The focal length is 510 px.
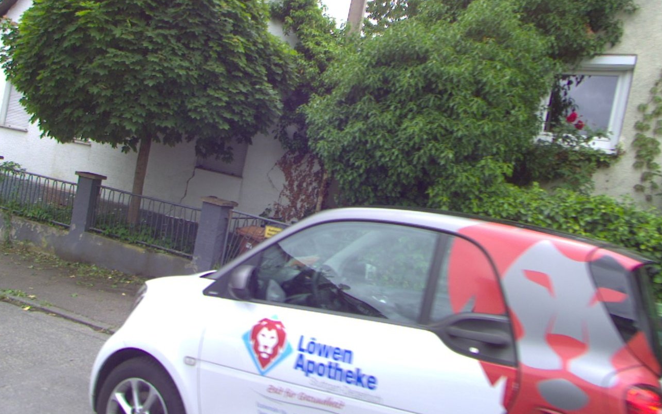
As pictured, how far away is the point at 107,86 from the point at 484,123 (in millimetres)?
4389

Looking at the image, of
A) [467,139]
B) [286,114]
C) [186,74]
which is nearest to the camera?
[467,139]

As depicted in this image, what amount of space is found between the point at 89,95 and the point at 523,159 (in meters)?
5.58

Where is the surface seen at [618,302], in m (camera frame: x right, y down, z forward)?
(1.02, 0.33, 1.95)

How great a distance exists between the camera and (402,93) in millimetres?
5352

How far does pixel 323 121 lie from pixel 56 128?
154 inches

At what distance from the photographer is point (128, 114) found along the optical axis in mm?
6130

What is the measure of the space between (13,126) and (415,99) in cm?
891

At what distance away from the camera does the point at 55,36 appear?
19.6ft

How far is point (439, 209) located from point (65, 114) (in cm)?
487

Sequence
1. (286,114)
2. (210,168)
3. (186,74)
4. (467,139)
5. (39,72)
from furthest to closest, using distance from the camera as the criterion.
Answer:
1. (210,168)
2. (286,114)
3. (39,72)
4. (186,74)
5. (467,139)

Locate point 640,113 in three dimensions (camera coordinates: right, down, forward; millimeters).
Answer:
(3400, -998, 6033)

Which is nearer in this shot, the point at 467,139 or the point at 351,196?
the point at 467,139

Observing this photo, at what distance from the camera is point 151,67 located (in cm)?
592

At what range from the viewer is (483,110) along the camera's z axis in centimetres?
516

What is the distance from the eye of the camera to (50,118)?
672 cm

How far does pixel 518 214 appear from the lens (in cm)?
501

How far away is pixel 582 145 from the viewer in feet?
19.8

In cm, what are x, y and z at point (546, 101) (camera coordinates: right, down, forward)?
(242, -116, 605)

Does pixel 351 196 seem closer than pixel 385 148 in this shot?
No

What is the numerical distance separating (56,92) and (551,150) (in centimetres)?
601

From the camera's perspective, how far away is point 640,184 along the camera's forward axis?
6028mm

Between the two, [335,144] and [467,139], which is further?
[335,144]
